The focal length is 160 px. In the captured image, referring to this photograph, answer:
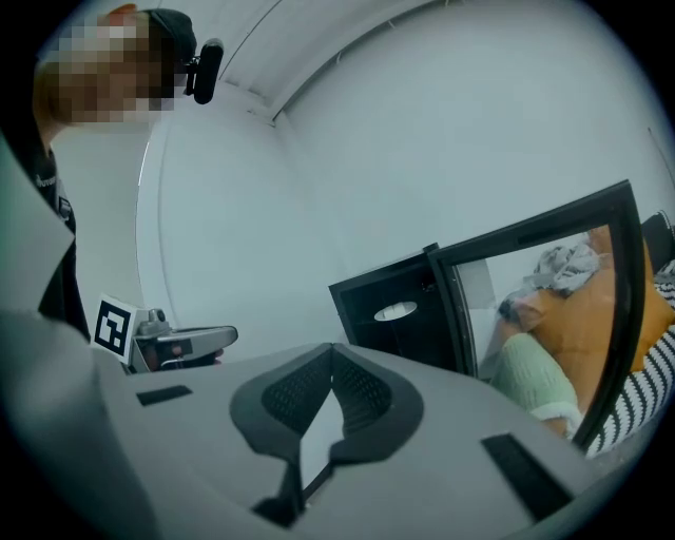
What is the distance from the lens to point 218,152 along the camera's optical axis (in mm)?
699

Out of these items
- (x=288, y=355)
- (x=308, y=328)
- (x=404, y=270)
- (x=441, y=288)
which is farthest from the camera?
(x=308, y=328)

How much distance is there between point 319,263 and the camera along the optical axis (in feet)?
3.498

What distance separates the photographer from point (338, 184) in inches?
39.61

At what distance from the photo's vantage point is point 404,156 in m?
0.742

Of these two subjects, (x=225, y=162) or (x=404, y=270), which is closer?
(x=404, y=270)

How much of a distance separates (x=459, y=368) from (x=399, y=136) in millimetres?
1090

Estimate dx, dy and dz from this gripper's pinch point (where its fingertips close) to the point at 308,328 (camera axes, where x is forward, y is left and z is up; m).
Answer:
(0.728, 0.151, -0.276)

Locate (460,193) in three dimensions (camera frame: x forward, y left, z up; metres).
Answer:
(0.634, -0.610, 0.372)

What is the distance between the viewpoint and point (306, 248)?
1024 mm

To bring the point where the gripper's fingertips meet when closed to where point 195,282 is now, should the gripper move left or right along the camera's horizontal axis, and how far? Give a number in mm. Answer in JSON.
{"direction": "left", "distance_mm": 541}

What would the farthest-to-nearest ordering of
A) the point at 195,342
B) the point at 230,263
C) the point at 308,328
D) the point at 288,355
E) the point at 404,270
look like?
1. the point at 308,328
2. the point at 230,263
3. the point at 404,270
4. the point at 195,342
5. the point at 288,355

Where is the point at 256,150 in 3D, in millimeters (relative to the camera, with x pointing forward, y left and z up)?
(937, 589, 865)

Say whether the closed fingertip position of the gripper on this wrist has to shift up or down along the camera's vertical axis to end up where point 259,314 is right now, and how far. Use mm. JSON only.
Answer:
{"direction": "down", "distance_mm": 156}

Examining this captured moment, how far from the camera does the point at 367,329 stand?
0.605m

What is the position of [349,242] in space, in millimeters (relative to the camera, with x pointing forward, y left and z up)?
(1033, -80, 173)

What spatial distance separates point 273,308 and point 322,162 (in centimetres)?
103.5

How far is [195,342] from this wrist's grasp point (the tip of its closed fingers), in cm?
17.1

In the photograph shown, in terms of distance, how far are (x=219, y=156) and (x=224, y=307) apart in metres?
0.864

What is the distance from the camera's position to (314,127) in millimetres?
1017

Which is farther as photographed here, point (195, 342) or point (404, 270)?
point (404, 270)

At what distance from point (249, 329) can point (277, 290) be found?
0.237 metres

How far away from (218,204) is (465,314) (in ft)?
3.376

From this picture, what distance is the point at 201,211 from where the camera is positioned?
57.8cm

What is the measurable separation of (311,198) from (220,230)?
713mm

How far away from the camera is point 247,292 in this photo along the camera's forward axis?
0.651 m

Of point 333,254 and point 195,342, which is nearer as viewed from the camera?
point 195,342
